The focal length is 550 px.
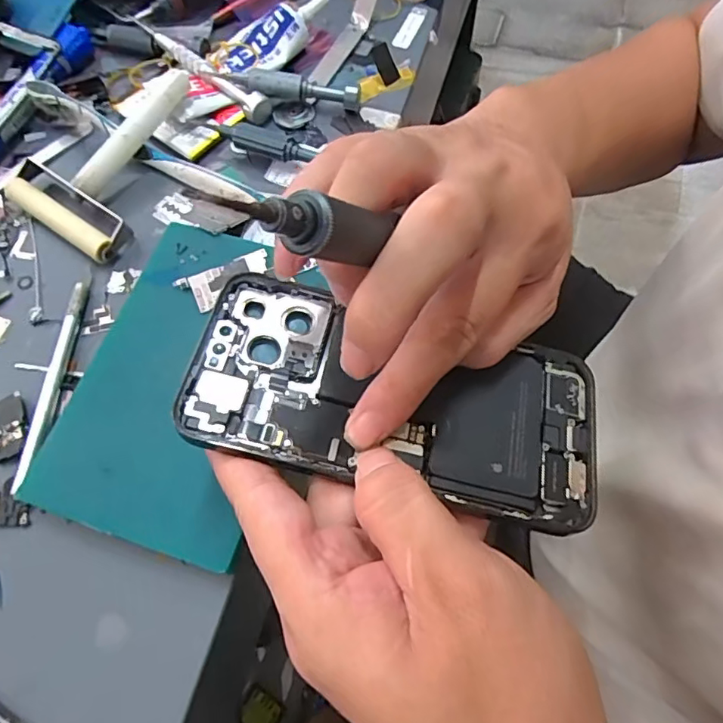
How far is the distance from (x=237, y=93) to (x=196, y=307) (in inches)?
6.50

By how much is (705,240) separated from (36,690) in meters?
0.378

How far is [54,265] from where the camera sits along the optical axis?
324 mm

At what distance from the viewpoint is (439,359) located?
0.193 metres

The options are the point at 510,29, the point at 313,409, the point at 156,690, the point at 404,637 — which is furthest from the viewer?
the point at 510,29

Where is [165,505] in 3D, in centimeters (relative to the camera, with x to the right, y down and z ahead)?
(-8.9, 6.6, 24.8)

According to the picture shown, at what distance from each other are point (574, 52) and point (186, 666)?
1.657m

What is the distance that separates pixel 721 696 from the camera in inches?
8.55

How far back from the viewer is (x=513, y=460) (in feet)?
0.686

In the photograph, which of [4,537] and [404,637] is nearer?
[404,637]

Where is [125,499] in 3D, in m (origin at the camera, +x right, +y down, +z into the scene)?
(-0.108, 0.063, 0.249)

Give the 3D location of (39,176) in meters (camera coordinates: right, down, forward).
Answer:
(-0.203, -0.117, 0.344)

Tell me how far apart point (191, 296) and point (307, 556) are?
17.8 centimetres

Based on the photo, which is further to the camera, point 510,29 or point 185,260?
point 510,29

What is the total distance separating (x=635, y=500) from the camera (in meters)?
0.261

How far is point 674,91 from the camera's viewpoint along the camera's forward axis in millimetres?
333

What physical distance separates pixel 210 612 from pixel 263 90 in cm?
31.3

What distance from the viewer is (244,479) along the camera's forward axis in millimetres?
187

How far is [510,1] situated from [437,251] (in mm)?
1723

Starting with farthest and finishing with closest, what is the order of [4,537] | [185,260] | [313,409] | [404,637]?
[185,260], [4,537], [313,409], [404,637]

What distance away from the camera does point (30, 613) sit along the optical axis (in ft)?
0.810

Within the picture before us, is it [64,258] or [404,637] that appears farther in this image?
[64,258]

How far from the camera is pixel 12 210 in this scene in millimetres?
342
